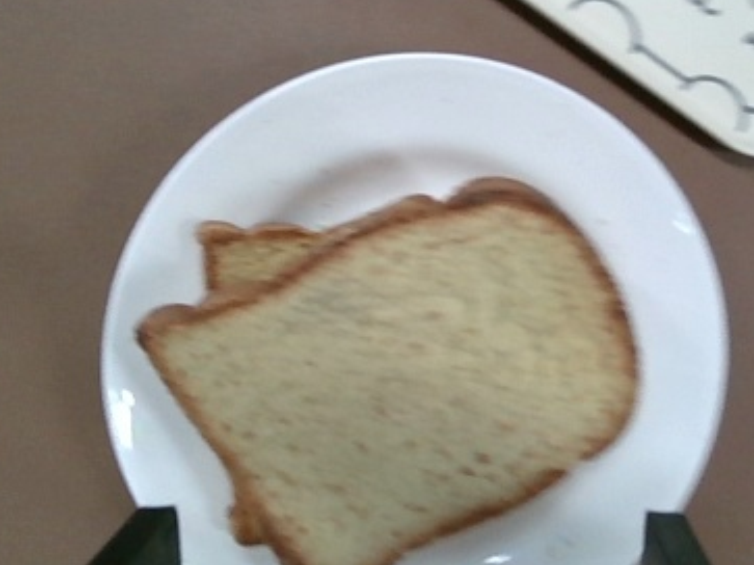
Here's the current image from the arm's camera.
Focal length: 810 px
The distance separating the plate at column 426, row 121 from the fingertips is 16.7 cm.
